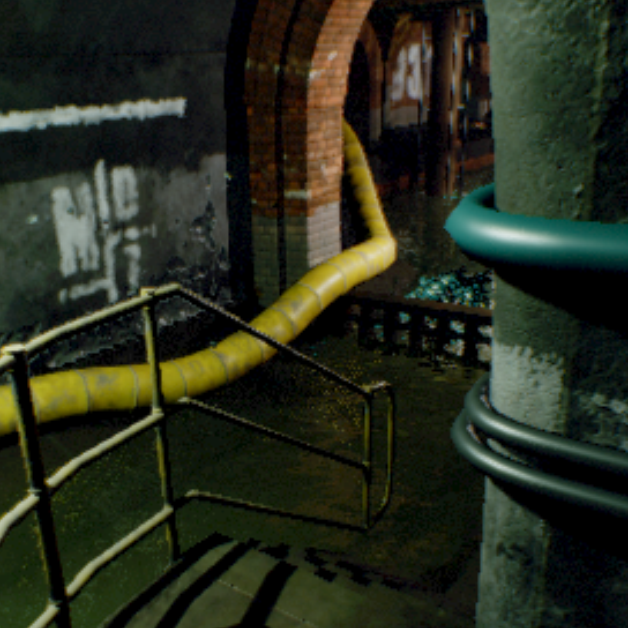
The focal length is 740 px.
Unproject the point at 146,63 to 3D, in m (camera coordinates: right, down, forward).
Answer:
(-1.51, -2.17, 6.66)

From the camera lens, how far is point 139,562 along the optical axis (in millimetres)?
4758

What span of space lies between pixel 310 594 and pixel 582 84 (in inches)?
86.8

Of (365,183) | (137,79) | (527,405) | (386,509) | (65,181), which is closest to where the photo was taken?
(527,405)

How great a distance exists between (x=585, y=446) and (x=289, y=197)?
6624mm

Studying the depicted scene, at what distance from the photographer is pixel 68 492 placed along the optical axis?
5333 mm

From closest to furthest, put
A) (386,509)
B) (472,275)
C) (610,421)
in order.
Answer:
(610,421), (386,509), (472,275)

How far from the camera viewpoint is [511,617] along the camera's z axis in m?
2.05

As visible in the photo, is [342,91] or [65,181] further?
[342,91]

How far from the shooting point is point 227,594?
2.97 meters

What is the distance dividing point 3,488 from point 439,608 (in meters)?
3.46

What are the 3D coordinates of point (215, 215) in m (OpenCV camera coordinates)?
(-1.07, -0.99, 7.88)

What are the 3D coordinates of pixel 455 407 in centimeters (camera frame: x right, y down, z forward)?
(131, 93, 719)

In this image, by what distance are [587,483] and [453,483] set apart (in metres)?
3.88

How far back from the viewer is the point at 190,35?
699 centimetres

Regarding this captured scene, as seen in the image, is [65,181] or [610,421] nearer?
[610,421]

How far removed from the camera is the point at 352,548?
4.75 meters

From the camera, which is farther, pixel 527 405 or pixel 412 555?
pixel 412 555

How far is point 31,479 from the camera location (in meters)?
2.33

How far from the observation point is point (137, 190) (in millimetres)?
6886

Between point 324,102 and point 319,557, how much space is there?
17.2ft

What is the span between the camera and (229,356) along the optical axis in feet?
22.6

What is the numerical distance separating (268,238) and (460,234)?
21.4 ft
